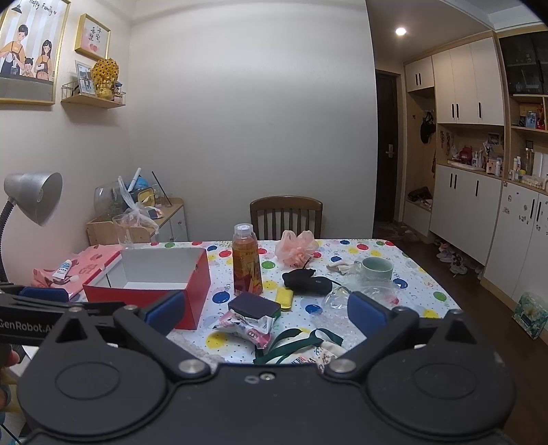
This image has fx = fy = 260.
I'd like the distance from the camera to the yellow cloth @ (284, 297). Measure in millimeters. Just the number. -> 596
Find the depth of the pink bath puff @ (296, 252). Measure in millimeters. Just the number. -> 750
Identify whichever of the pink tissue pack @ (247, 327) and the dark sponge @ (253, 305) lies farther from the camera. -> dark sponge
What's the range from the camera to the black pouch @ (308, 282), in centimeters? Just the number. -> 62.0
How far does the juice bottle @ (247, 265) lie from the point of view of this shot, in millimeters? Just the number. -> 588
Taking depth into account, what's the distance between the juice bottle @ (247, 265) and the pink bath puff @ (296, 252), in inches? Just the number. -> 8.2
